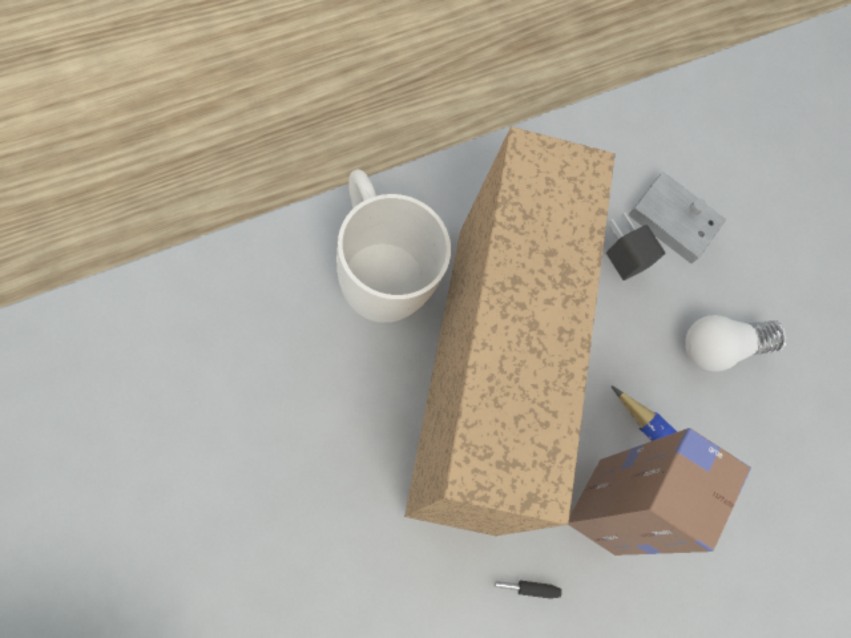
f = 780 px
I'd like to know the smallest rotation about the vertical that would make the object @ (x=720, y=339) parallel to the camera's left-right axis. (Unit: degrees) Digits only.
9
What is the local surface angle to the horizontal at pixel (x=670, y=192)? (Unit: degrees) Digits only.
0
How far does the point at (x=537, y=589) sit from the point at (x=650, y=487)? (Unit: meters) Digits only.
0.139
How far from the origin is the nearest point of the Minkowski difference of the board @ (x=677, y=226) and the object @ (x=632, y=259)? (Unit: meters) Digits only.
0.018
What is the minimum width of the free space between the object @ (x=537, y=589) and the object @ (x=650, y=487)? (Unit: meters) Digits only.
0.042
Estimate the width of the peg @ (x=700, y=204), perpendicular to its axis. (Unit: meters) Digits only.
0.011
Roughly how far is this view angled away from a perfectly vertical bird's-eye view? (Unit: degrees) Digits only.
20
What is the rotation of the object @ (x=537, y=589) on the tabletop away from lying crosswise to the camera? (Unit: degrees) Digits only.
7
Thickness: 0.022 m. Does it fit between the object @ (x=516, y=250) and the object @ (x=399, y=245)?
No.
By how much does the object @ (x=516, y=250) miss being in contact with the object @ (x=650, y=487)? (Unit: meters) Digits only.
0.050
